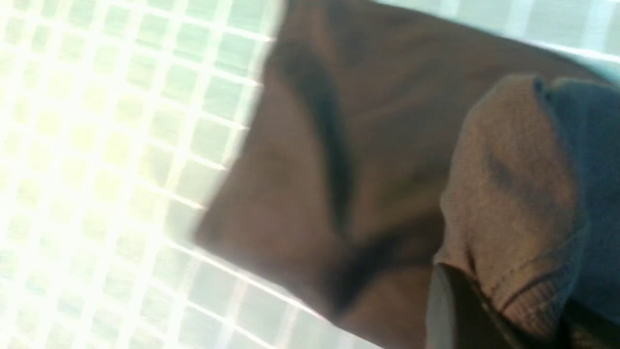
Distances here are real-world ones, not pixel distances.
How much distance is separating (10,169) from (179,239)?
10.71 inches

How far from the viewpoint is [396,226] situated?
1.040 feet

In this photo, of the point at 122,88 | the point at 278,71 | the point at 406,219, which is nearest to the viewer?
the point at 406,219

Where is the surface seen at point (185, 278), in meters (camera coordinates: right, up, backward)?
(-0.123, -0.089, -0.404)

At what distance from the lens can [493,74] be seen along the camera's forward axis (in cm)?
30.2

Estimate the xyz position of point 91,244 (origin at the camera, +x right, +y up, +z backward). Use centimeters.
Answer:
(-23.6, -6.4, -45.8)

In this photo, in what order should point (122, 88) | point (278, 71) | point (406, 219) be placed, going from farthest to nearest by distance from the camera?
point (122, 88) → point (278, 71) → point (406, 219)

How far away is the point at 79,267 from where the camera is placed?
0.46 m

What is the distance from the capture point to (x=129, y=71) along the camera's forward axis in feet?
1.49

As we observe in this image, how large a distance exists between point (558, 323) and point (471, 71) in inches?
10.05

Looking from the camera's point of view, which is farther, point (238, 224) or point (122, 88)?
point (122, 88)

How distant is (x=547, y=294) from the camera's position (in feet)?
0.30

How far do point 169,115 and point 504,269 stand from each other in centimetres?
38.9

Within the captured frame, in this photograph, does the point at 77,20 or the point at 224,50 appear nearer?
the point at 224,50

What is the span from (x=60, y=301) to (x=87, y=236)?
80 mm

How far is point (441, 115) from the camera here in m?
0.32

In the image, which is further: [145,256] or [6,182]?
[6,182]

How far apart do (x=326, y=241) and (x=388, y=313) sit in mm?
70

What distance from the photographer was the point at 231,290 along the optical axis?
0.38 meters

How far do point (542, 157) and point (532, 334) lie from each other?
0.04 m

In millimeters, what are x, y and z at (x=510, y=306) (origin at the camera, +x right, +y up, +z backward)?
(39, -25, -91)

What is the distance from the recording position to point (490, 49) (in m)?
0.30

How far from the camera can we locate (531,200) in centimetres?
10.3
